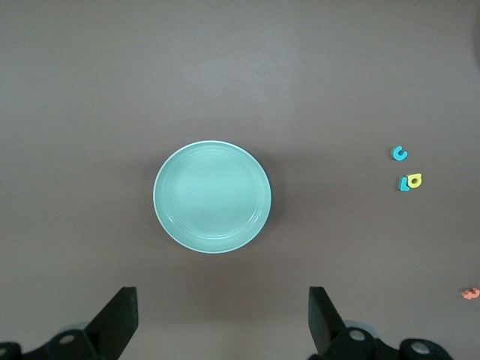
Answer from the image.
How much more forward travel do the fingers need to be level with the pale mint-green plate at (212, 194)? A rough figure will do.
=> about 35 cm
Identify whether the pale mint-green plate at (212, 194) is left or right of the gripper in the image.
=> left
